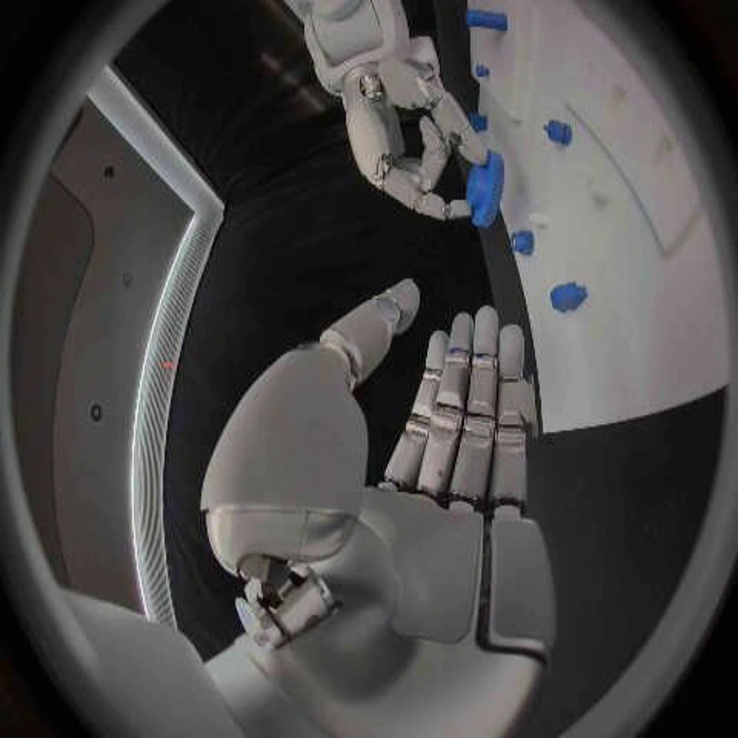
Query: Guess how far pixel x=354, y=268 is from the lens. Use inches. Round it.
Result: 30in.
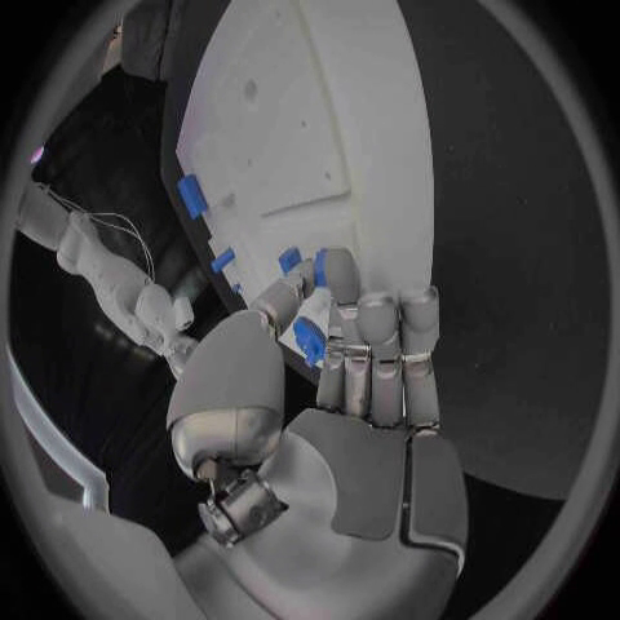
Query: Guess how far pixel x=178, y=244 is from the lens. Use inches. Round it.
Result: 35in.
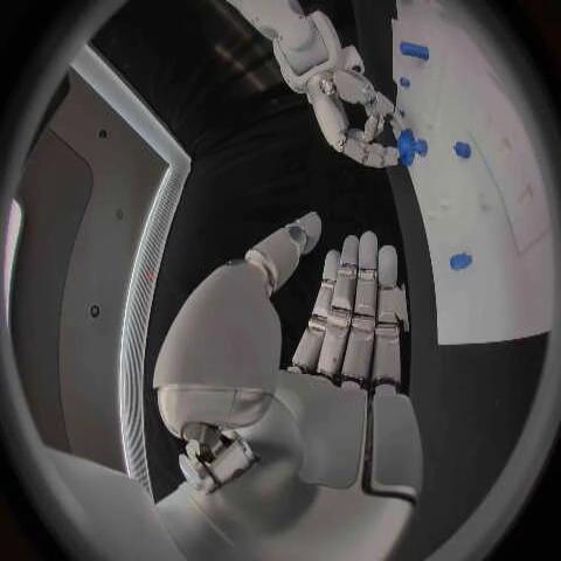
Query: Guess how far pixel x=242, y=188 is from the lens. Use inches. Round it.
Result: 39in.
